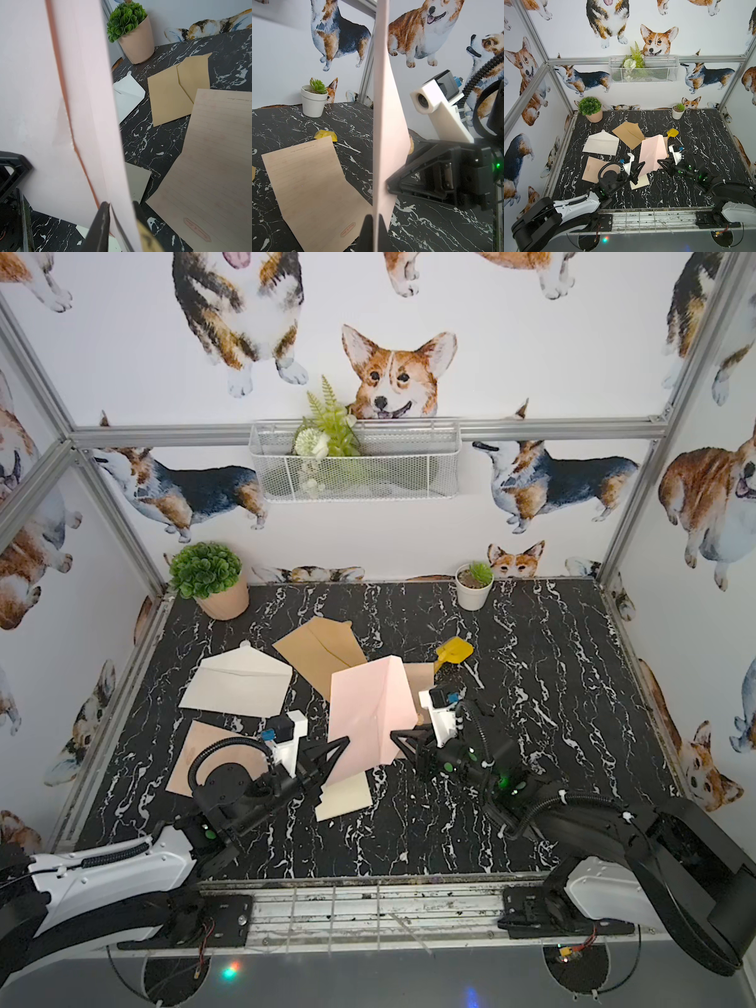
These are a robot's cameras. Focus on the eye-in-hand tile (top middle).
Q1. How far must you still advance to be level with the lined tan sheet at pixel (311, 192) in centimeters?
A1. 15.4 centimetres.

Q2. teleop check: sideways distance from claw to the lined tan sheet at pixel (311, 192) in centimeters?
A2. 11.9 centimetres left or so.

